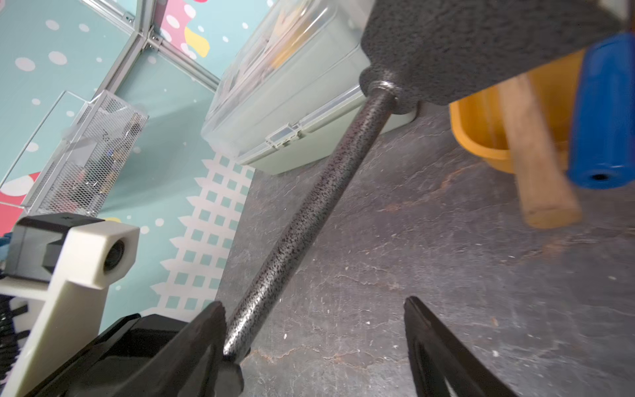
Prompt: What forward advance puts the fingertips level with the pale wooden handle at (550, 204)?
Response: 0.055 m

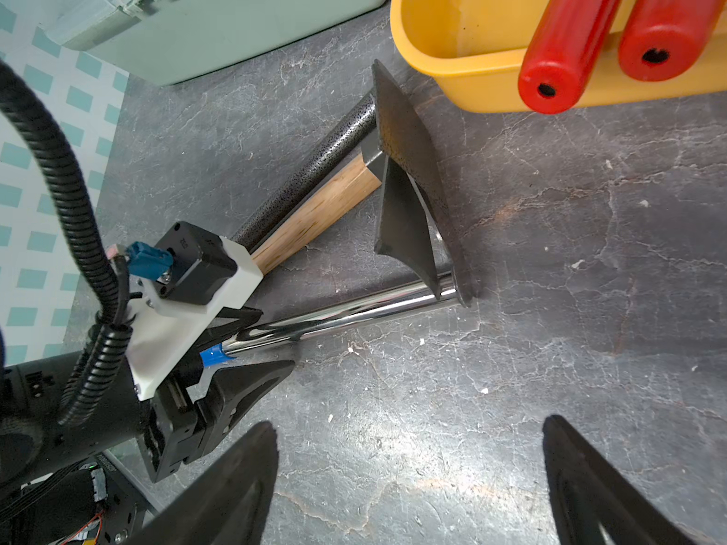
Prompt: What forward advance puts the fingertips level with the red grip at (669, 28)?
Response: 0.063 m

